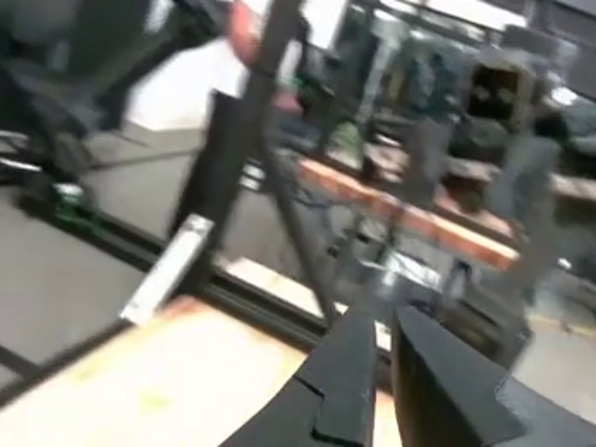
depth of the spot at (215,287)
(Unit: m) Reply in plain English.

Somewhere near 0.748 metres.

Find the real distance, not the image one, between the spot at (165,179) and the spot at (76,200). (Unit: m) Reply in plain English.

The distance is about 2.941 metres.

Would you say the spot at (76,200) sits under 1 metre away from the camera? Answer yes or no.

yes

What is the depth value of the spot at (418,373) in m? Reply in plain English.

Roughly 0.087 metres.

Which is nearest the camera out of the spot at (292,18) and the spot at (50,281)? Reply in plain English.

It looks like the spot at (292,18) is nearer.

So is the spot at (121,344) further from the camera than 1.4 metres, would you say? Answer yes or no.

no

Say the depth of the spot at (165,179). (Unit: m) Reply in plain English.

Maybe 3.679 metres.

